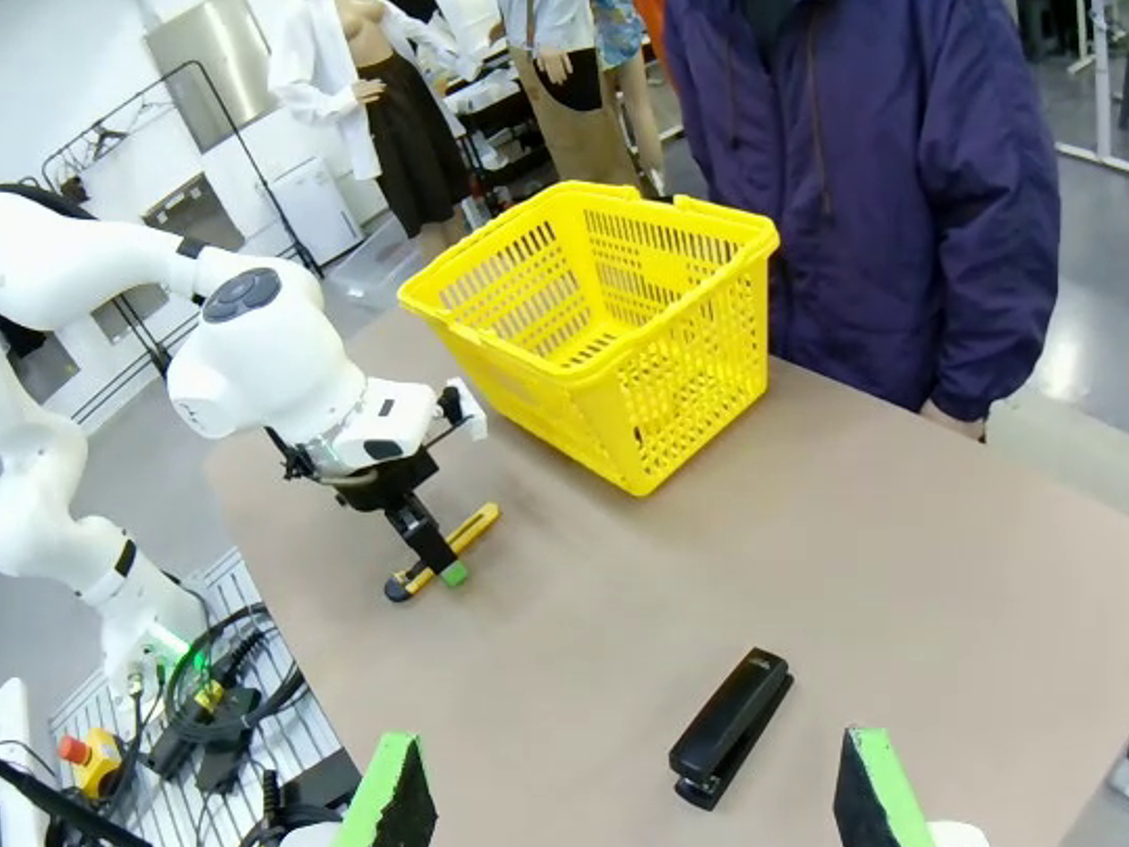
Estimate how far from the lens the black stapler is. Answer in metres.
Roughly 0.500 metres

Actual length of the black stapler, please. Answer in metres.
Roughly 0.118 metres

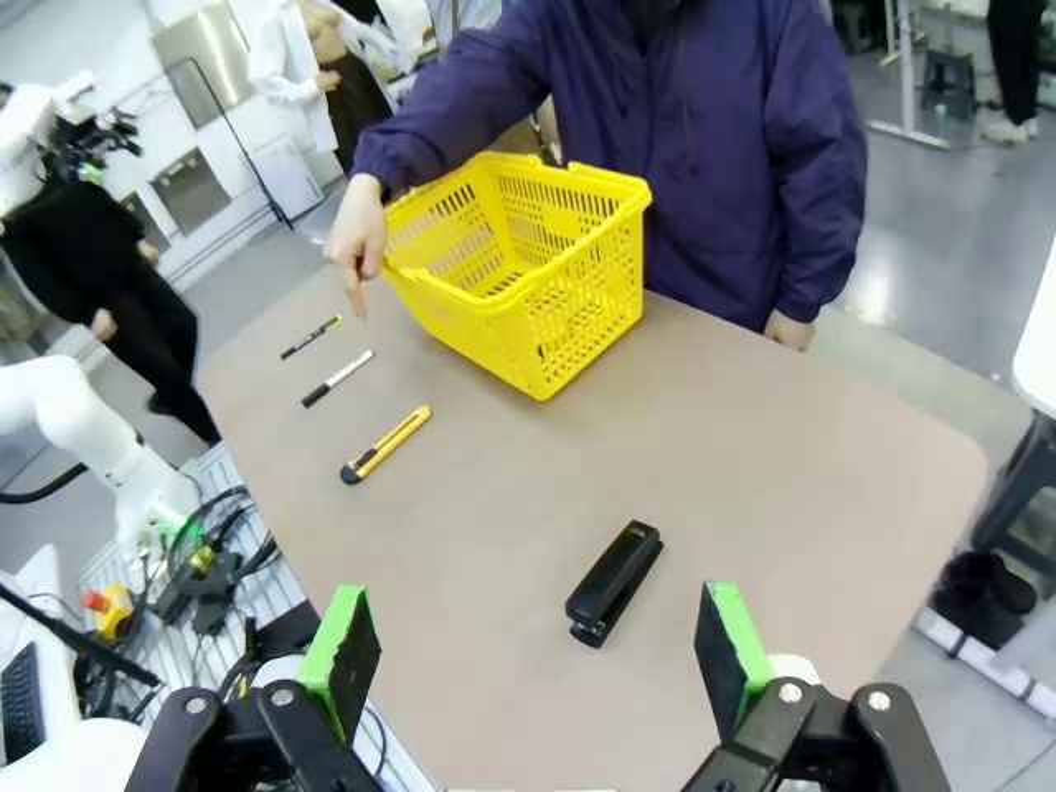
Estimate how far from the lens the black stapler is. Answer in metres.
Roughly 0.487 metres

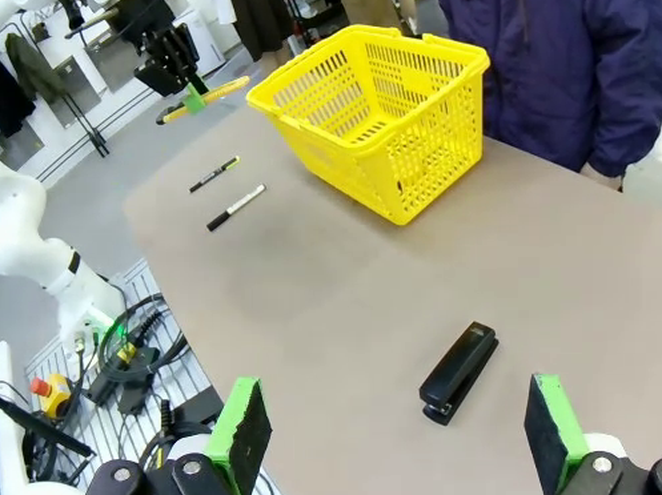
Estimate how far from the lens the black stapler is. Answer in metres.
Roughly 0.489 metres

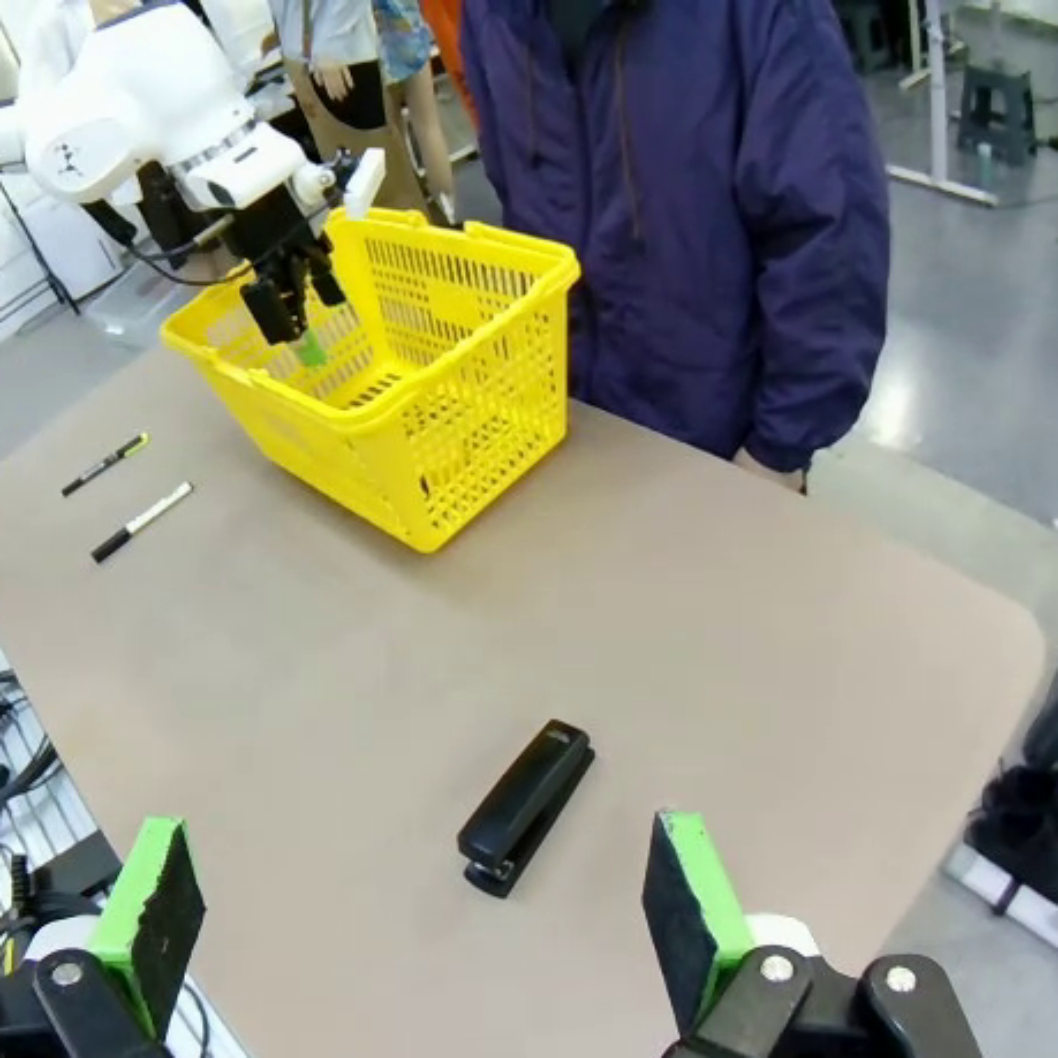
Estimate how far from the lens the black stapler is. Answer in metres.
Roughly 0.491 metres

